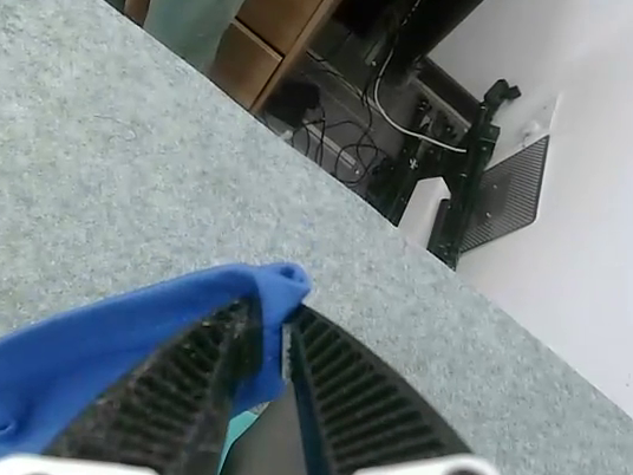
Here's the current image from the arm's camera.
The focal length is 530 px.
**What's the depth to pixel column 96, row 142 (centimetres)? Format: JSON**
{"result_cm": 33.3}

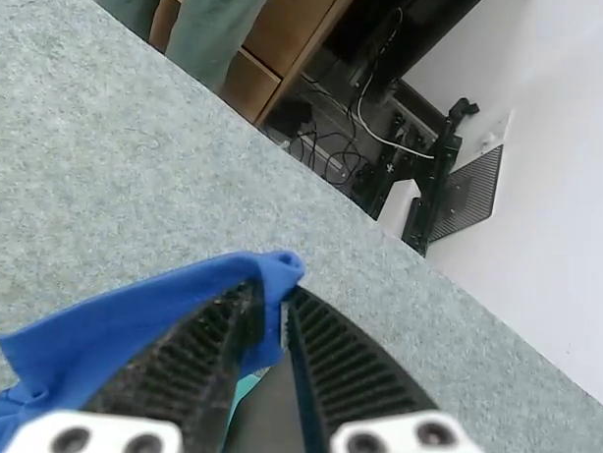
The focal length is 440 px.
**What's the depth to pixel column 336, row 99 (centimetres)? Format: JSON**
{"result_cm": 143.9}

